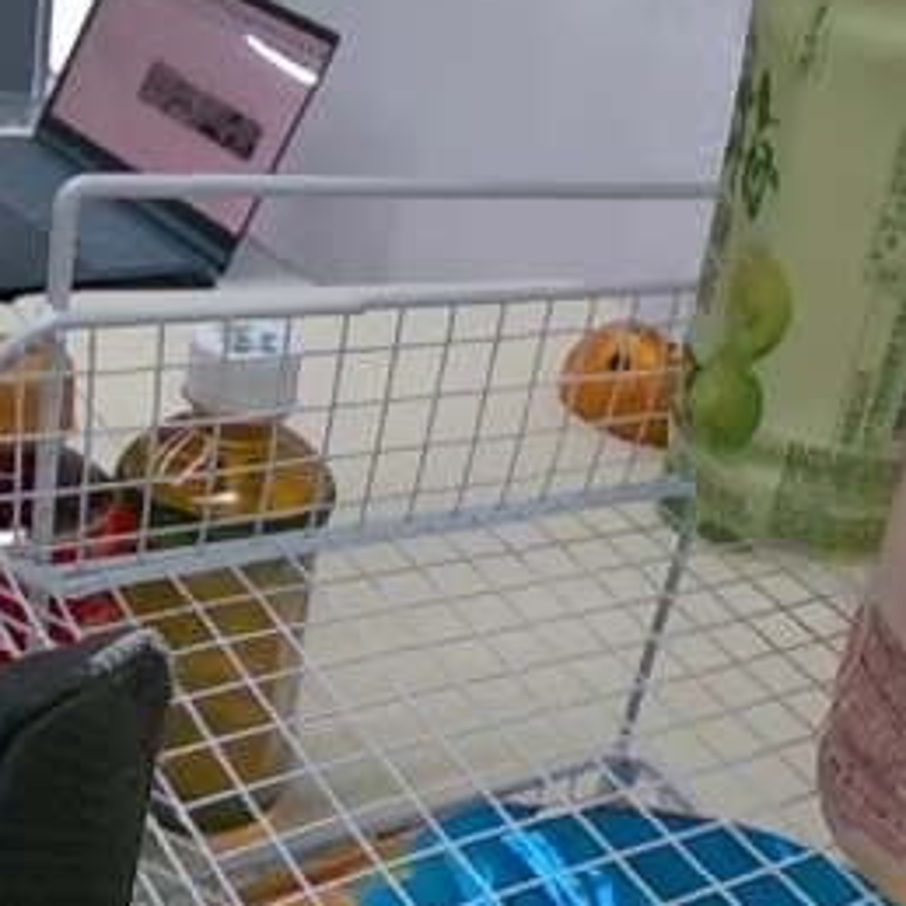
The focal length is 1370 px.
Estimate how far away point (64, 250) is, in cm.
23.9
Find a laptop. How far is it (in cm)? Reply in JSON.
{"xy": [190, 75], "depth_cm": 112.5}
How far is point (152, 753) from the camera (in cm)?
9.9
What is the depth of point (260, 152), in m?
1.079
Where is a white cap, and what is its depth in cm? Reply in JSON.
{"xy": [243, 372], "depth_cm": 35.3}
